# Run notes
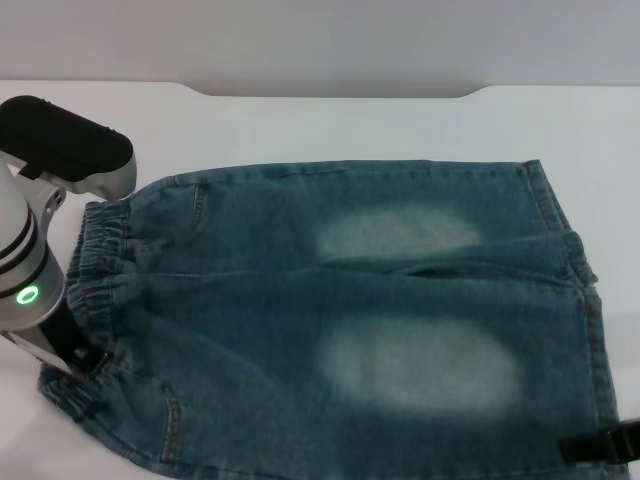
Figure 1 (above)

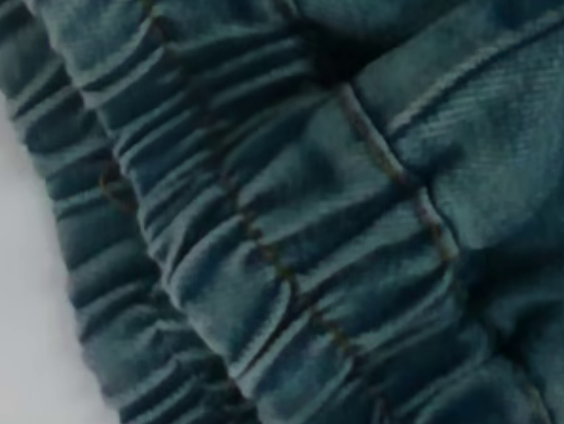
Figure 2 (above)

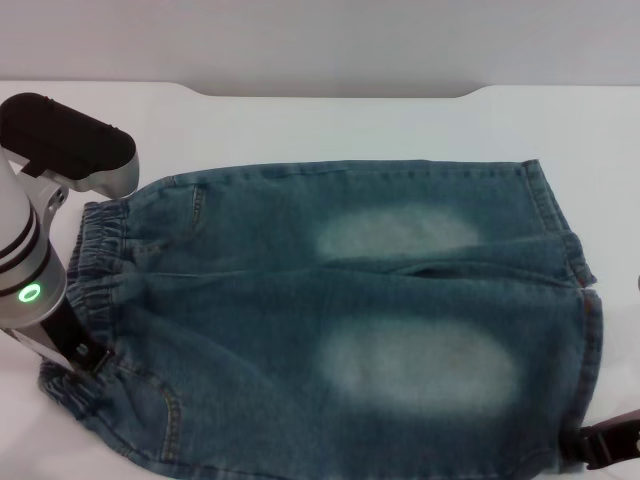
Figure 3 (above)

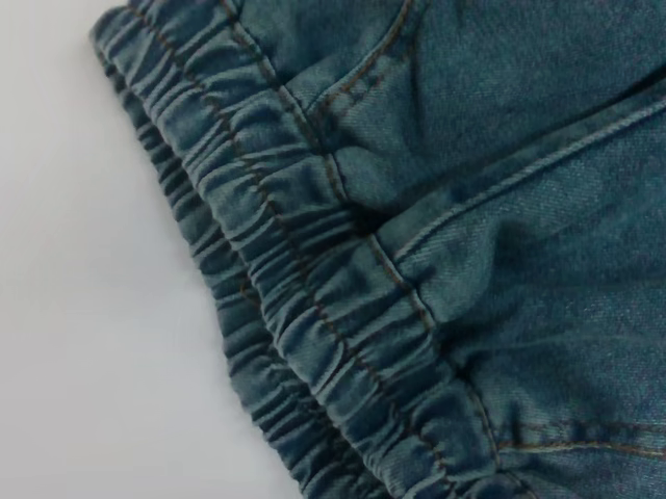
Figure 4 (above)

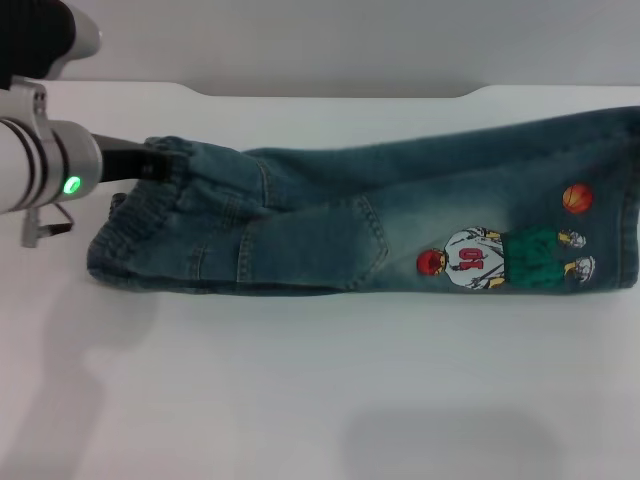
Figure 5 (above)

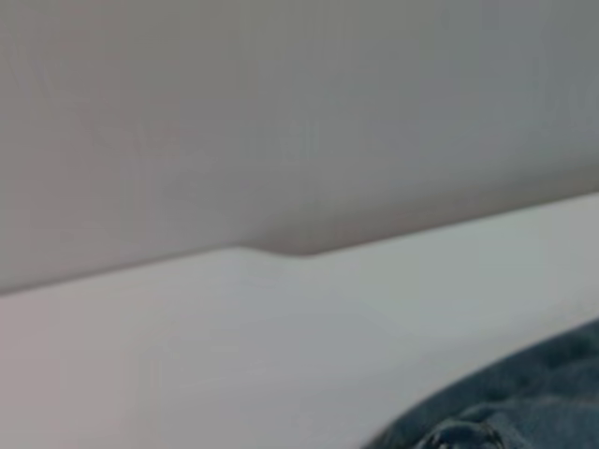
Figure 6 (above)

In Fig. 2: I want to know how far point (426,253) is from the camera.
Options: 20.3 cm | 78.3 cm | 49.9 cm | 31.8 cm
20.3 cm
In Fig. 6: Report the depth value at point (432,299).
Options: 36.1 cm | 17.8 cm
36.1 cm
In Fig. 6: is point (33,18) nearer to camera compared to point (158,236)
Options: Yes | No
Yes
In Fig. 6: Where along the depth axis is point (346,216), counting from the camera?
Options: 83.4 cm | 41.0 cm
41.0 cm
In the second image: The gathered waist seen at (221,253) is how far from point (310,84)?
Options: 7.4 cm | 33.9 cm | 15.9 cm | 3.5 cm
3.5 cm
